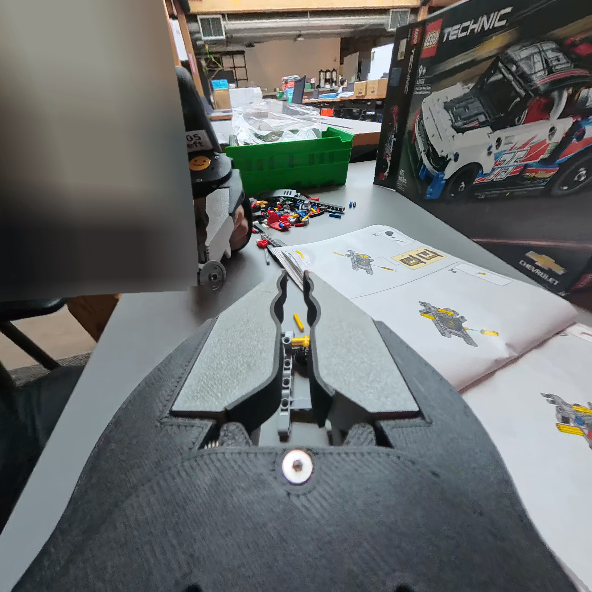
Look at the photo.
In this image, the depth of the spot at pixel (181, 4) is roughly 498.2 cm.
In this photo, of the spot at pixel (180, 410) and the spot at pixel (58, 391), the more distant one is the spot at pixel (58, 391).
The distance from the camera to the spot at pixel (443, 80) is 37.5 cm.
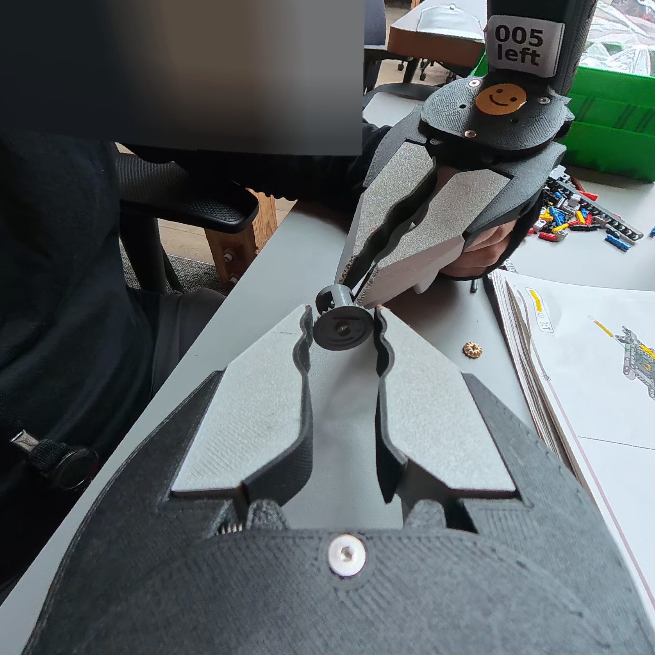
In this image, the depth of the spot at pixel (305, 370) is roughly 10.5 cm.
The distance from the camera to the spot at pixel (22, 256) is 19.4 cm.
